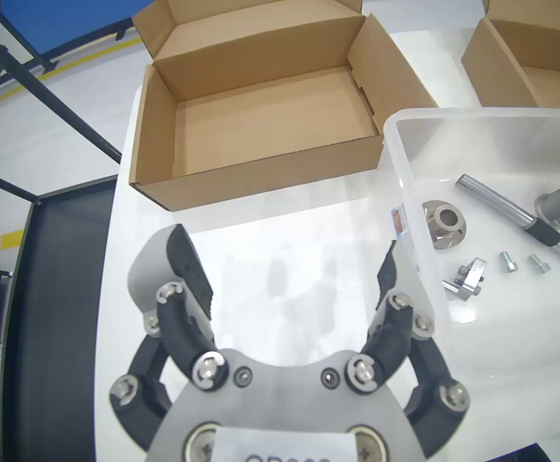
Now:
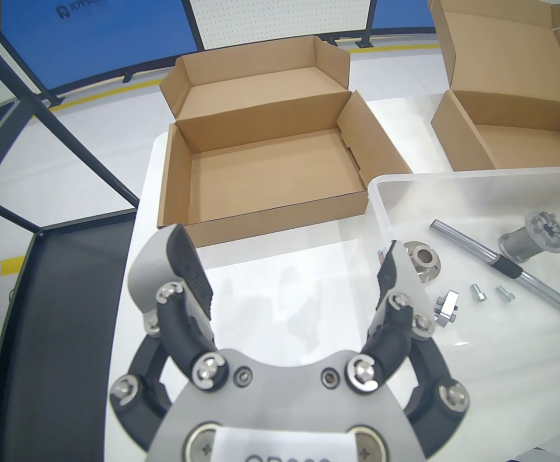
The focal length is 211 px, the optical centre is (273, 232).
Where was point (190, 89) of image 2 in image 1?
[175, 28]
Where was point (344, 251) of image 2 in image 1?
[351, 212]
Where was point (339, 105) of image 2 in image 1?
[350, 34]
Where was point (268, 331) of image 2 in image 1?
[261, 301]
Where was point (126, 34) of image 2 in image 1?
out of view
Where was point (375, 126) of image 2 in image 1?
[395, 55]
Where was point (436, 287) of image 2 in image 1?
[460, 254]
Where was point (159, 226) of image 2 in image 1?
[131, 183]
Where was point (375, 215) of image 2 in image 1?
[391, 166]
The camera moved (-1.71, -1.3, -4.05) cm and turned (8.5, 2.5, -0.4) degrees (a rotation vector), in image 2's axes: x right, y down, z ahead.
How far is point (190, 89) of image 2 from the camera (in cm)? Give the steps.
In image 1: (175, 28)
Lens distortion: too large to triangulate
Depth by eye ≈ 45.7 cm
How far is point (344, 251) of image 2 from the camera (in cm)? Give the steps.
In image 1: (351, 212)
Lens distortion: small
Without the rotation = (351, 212) rotated by (-8.5, -2.5, 0.4) degrees = (341, 244)
Disparity in y = 244 - 251 = -7 px, too small to triangulate
Depth by eye ≈ 29.4 cm
